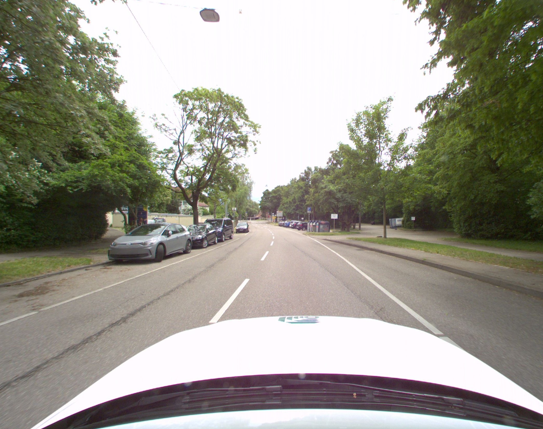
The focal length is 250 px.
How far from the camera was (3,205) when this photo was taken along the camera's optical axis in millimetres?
11621

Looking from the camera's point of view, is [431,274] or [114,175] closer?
[431,274]

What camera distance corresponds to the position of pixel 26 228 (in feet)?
40.7

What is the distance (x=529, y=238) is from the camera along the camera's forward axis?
1491 centimetres

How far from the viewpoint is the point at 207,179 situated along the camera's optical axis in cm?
2594

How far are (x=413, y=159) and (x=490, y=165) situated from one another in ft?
28.6

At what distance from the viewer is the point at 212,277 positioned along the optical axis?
7.23 m

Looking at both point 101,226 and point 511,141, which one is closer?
point 511,141

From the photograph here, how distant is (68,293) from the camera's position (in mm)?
6063

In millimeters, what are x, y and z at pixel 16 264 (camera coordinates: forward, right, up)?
(8770, -8002, -1583)

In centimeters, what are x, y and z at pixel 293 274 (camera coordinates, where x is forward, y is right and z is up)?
(730, 68, -174)

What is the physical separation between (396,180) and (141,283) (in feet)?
48.9

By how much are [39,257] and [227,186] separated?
13600mm

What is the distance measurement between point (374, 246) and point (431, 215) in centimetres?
3727

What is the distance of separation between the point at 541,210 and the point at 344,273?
1258 centimetres

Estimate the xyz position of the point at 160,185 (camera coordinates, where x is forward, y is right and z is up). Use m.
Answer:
(15.84, -6.54, 1.70)

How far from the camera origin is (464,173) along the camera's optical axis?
52.5 ft

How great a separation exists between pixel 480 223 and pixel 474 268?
14.8 metres

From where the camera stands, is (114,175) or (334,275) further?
(114,175)

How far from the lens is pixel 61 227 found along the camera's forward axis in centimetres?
1420

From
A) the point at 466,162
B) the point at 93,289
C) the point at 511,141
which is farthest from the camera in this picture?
the point at 466,162

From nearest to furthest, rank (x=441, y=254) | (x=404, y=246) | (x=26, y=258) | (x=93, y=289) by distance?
1. (x=93, y=289)
2. (x=441, y=254)
3. (x=26, y=258)
4. (x=404, y=246)

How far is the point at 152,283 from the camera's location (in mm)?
6700
